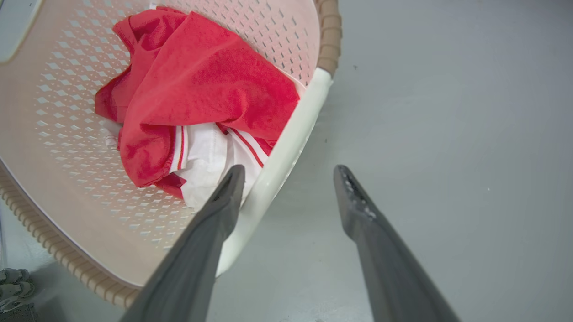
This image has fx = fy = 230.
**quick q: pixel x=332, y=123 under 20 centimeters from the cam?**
no

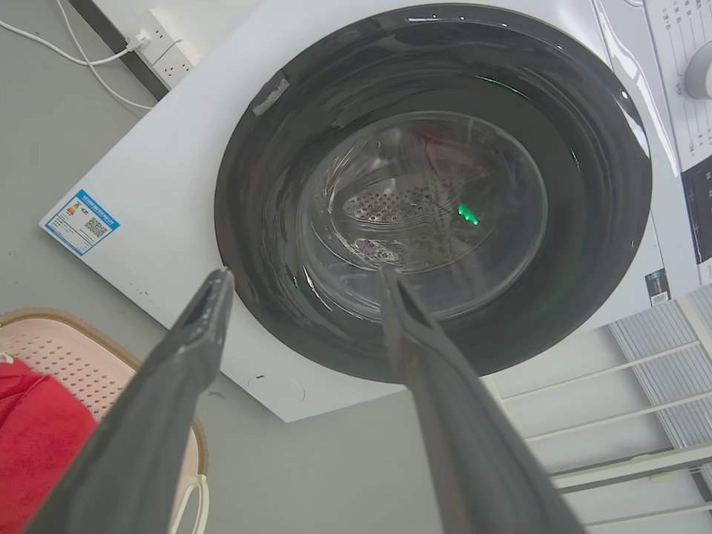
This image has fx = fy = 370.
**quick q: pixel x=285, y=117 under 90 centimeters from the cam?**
yes

